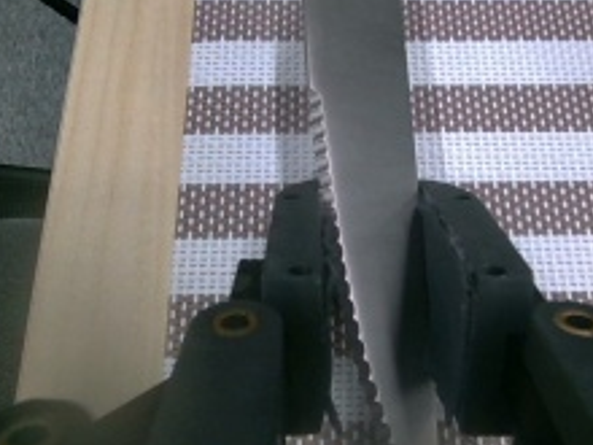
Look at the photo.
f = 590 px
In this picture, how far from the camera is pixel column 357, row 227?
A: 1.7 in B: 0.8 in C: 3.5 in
C
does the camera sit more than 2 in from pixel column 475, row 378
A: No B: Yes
B
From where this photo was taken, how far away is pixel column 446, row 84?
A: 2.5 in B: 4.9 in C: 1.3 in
B
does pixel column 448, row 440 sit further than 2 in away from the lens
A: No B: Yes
B
